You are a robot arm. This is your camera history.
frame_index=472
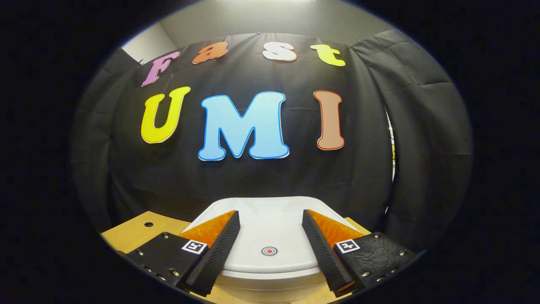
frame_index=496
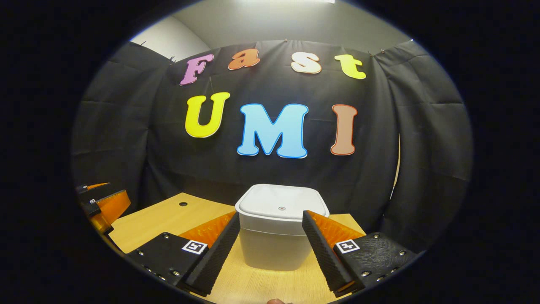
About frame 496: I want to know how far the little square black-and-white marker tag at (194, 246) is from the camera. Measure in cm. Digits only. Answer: 5.8
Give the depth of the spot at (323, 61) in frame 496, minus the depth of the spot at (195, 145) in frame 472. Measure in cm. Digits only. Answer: 11.3
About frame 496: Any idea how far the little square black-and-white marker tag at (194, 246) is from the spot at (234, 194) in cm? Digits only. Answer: 70.0
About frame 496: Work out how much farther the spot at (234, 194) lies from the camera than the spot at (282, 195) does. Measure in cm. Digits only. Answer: 37.7
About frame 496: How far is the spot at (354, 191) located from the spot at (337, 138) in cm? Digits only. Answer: 37.2
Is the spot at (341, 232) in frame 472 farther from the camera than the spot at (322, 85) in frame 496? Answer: No.
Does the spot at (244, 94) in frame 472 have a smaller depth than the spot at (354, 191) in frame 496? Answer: Yes.
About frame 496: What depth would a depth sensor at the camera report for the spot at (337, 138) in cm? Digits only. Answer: 62.1
